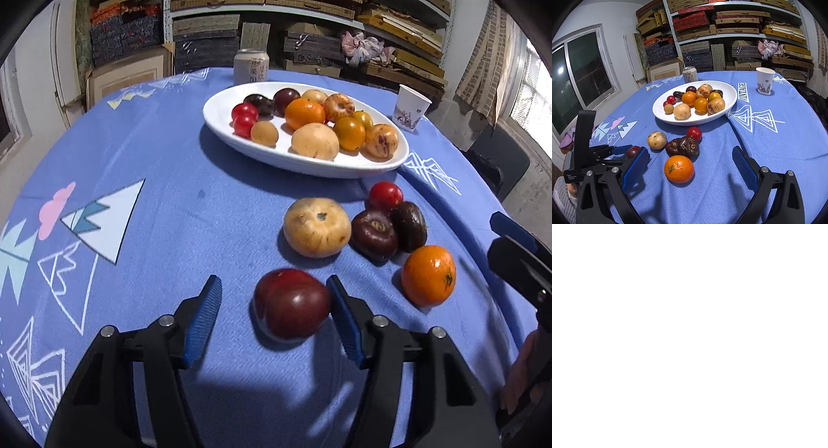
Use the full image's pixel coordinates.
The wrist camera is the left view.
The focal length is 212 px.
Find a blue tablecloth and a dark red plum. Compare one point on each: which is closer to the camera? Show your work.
Blue tablecloth: at (166, 220), depth ≈ 15.1 cm
Dark red plum: at (291, 303), depth ≈ 8.8 cm
Comparison: 8.8 < 15.1
Closer to the camera: dark red plum
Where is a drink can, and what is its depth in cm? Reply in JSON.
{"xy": [251, 70], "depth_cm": 29.4}
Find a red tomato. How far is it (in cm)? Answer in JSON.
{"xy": [385, 196], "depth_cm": 15.8}
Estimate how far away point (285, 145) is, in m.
0.211
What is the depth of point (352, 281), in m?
0.134
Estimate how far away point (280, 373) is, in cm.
9.7
